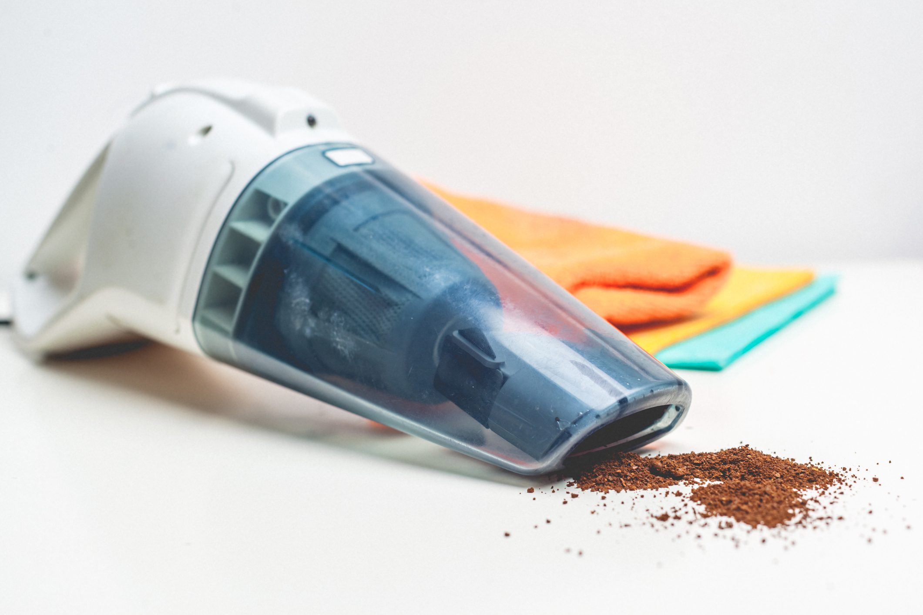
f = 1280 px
The depth of the pile of coffee grounds is 501 mm.
The depth of the vacuum nozzle opening is 530 mm.
The vacuum handle sits 731 mm from the camera.
Along the camera's viewing axis, point x=3, y=517 is 501 mm out.
